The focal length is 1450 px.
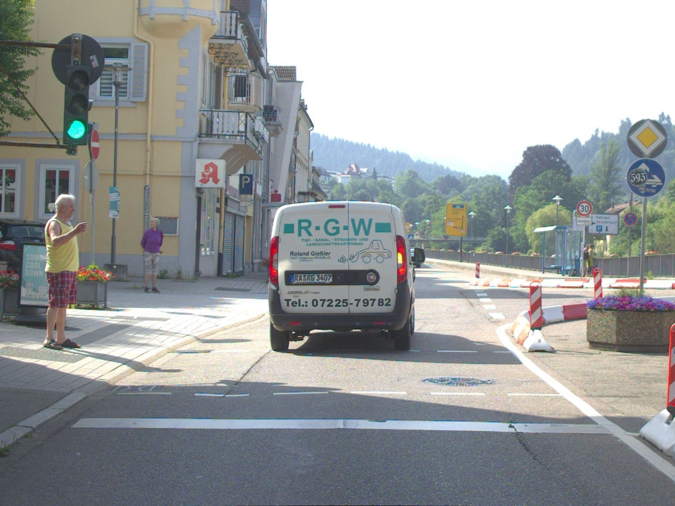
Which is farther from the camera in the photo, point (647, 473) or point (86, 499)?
point (647, 473)

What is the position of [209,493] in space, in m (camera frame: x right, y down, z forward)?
(-0.73, 1.36, 8.23)

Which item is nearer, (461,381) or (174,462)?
(174,462)

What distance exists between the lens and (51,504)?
7.87 meters

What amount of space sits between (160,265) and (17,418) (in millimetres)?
23610

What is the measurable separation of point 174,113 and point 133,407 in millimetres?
30335

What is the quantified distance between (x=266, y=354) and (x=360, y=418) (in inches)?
243

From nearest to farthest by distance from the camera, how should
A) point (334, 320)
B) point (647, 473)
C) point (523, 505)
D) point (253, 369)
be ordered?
point (523, 505)
point (647, 473)
point (253, 369)
point (334, 320)

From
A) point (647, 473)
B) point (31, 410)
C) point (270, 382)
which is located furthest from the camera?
point (270, 382)

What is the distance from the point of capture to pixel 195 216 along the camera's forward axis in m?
41.5

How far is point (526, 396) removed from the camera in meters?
13.1

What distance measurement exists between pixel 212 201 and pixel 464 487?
115 feet

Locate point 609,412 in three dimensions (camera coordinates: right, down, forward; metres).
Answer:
(2.27, 1.32, 12.06)

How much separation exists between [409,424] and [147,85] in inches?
1250

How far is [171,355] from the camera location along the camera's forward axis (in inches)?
687

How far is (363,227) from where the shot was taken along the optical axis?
17341 mm

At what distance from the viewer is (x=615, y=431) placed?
1085cm

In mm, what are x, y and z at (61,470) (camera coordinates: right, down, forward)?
(-1686, 1324, 8845)

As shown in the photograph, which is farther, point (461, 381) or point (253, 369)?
point (253, 369)

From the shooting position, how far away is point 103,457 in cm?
937

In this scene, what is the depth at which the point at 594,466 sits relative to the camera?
9.21 meters

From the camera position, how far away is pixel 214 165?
4113cm

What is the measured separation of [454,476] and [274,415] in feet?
9.44
